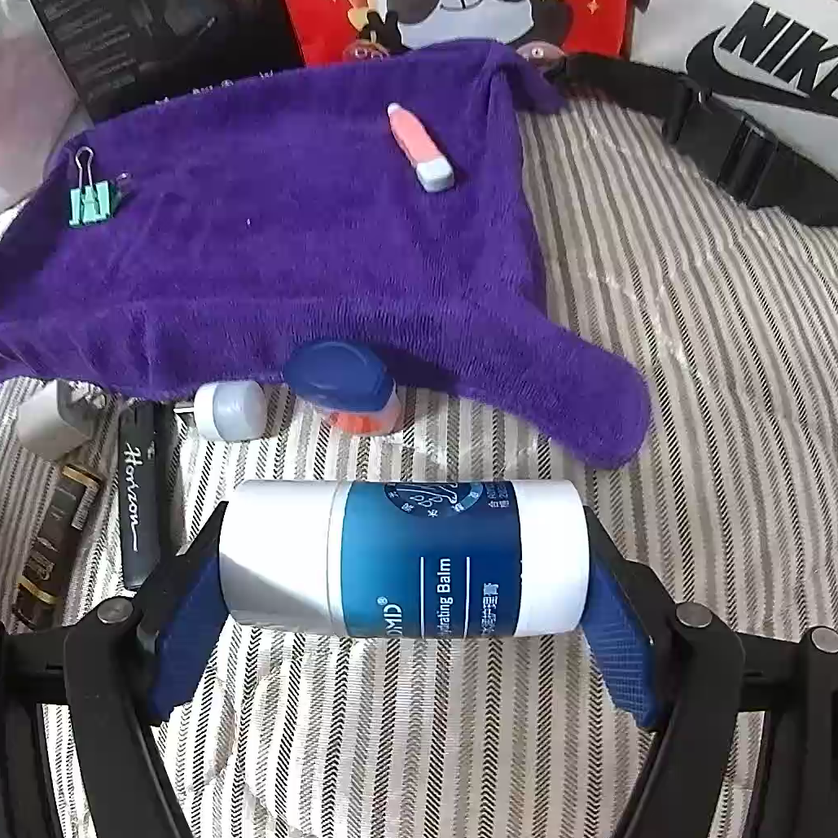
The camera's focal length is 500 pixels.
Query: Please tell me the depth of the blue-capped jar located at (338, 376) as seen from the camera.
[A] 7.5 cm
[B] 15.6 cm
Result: [B]
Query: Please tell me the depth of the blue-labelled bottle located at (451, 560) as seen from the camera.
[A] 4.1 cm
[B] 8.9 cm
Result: [B]
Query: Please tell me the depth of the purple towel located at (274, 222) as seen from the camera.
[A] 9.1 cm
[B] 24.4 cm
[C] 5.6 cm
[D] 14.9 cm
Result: [B]
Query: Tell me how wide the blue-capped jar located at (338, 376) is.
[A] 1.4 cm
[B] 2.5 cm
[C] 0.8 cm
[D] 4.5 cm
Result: [B]
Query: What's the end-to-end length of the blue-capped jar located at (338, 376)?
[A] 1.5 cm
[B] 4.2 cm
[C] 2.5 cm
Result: [B]
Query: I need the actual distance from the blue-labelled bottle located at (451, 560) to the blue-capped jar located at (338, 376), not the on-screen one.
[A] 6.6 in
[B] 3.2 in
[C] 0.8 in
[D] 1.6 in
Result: [B]
